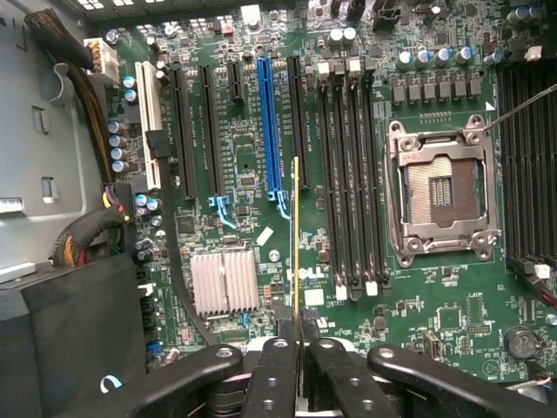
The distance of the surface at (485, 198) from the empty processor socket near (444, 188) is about 2.9 centimeters.
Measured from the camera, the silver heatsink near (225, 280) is 24.4 centimeters away.
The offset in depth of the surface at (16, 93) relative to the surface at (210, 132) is -6.4 centimeters.
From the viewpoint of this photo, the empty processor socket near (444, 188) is 23.8 centimeters away.
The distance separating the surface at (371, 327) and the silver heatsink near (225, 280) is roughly 11.1 centimeters.
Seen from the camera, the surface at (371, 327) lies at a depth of 24.8 centimeters.
